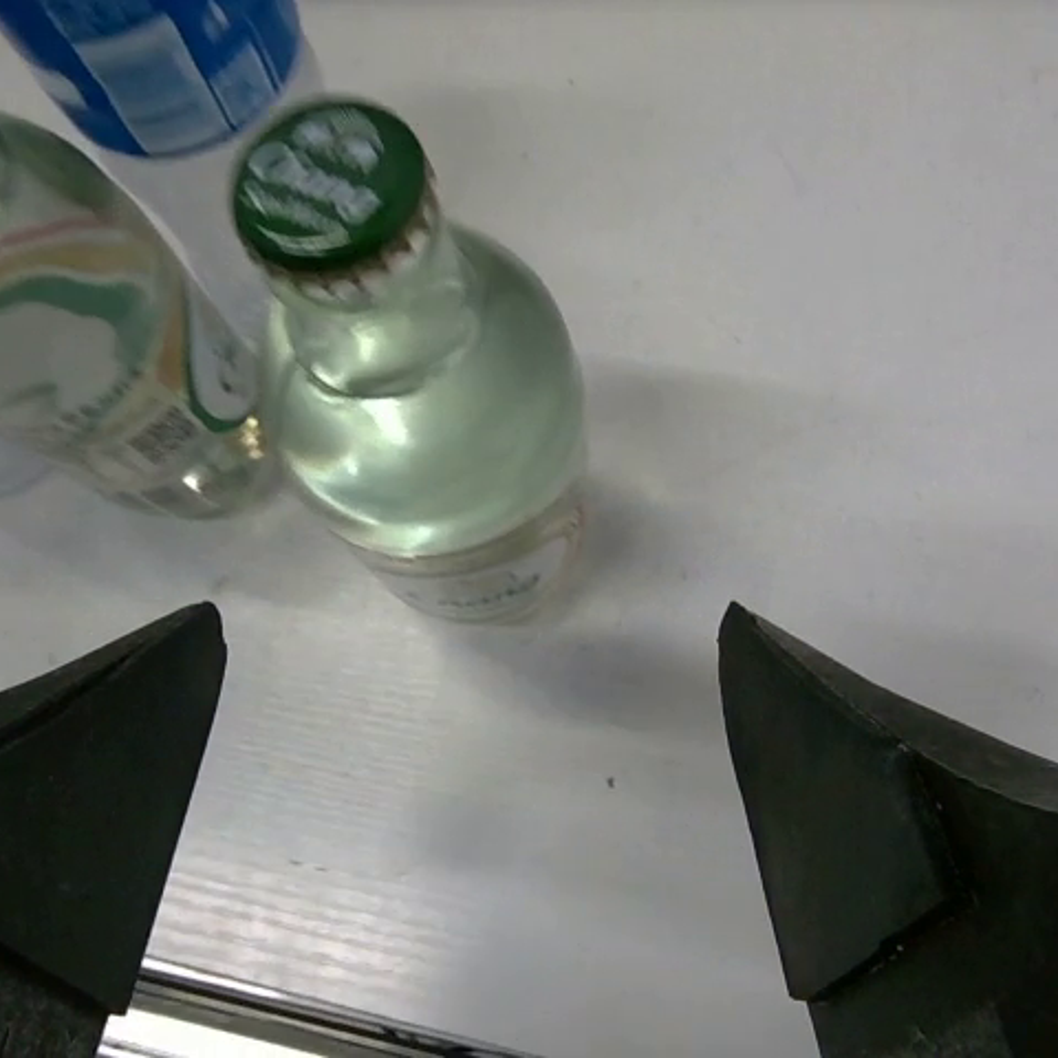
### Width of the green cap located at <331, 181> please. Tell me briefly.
Close to 0.026 metres.

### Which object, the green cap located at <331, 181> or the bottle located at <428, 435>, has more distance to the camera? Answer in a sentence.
The bottle is the farther one.

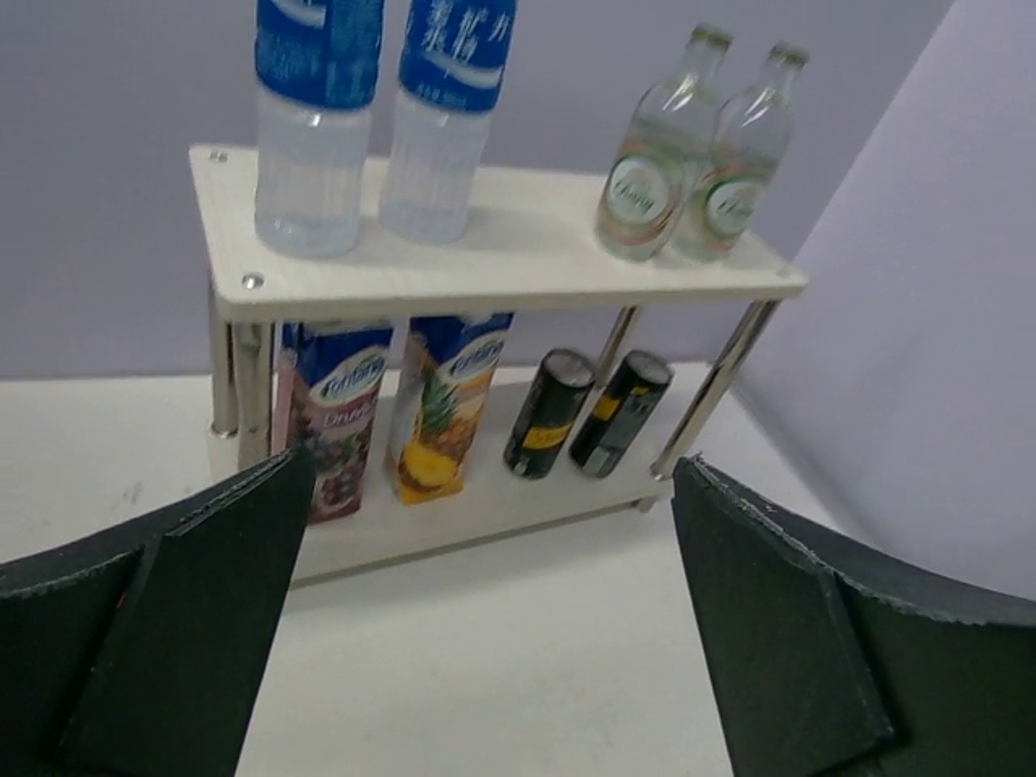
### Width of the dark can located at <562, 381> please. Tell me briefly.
Close to 0.055 metres.

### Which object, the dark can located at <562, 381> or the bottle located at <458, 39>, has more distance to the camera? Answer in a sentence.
The dark can is the farther one.

